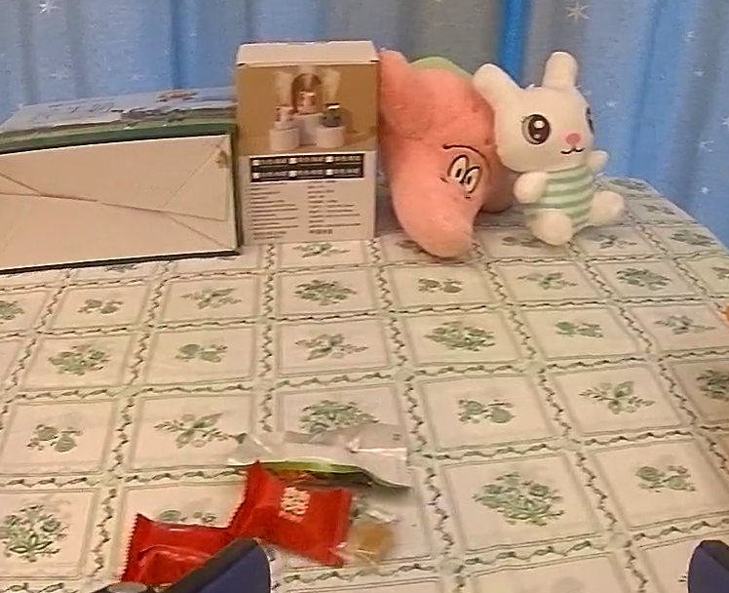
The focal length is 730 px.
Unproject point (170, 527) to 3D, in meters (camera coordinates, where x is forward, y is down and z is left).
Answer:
(0.370, 0.120, 0.108)

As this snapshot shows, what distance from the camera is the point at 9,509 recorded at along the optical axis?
41.0 centimetres

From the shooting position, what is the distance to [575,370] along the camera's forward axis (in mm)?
531

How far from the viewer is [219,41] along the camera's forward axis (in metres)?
0.972

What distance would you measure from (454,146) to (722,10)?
0.466 m

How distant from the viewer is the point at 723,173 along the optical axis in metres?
0.949

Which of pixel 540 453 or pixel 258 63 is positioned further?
pixel 258 63

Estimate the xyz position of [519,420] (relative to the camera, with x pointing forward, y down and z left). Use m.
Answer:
(0.483, 0.084, -0.105)

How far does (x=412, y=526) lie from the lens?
40.5 cm

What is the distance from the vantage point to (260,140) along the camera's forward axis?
2.213 ft

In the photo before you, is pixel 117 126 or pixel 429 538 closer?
pixel 429 538

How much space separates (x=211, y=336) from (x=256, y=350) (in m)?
0.045

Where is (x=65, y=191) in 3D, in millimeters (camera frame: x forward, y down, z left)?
(649, -103, 285)

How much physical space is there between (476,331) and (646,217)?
0.339 metres

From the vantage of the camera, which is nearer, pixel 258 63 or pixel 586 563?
pixel 586 563

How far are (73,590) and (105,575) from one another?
0.069 ft

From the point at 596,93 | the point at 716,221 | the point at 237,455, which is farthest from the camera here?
the point at 716,221

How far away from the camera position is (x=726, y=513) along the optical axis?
15.69 inches

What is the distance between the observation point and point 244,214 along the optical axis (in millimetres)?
707

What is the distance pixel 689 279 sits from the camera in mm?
665

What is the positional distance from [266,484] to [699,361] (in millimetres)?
360

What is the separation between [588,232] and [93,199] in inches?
19.83

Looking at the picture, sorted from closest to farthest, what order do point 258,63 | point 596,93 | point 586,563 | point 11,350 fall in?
point 586,563
point 11,350
point 258,63
point 596,93
